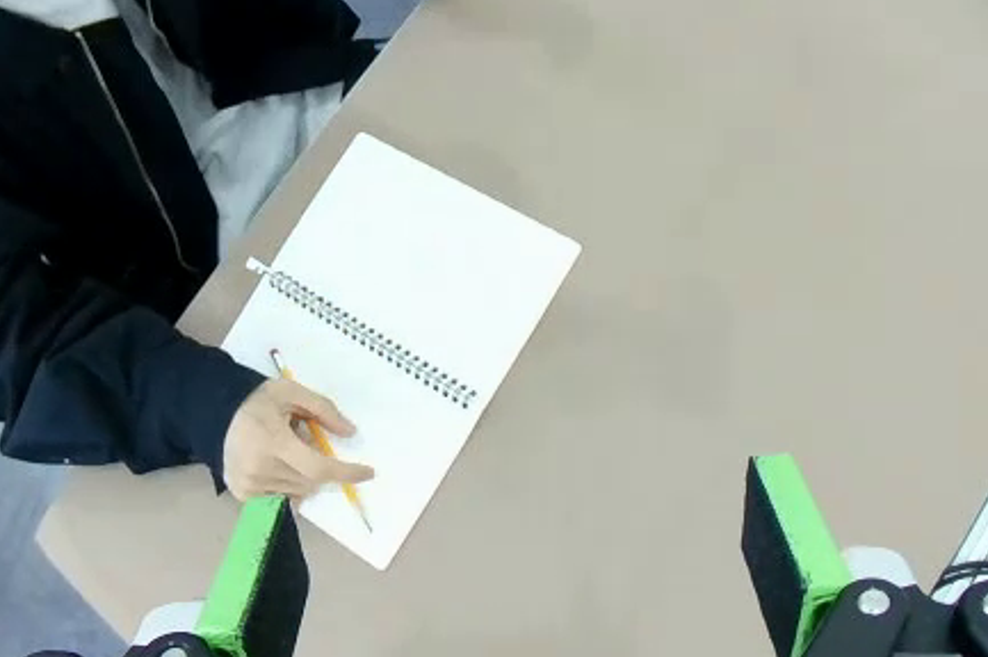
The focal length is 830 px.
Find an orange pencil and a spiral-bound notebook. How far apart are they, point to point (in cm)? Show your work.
Orange pencil: at (322, 443), depth ~ 56.9 cm
Spiral-bound notebook: at (409, 288), depth ~ 62.2 cm
Offset in the image plane ~ 12.3 cm
Depth offset = 62.2 - 56.9 = 5.3 cm
Total distance = sqrt(offset in the image plane**2 + depth offset**2) = sqrt(12.3**2 + 5.3**2) = 13.4 cm
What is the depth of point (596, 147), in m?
0.66
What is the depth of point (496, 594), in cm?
53.6
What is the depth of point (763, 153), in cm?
64.5
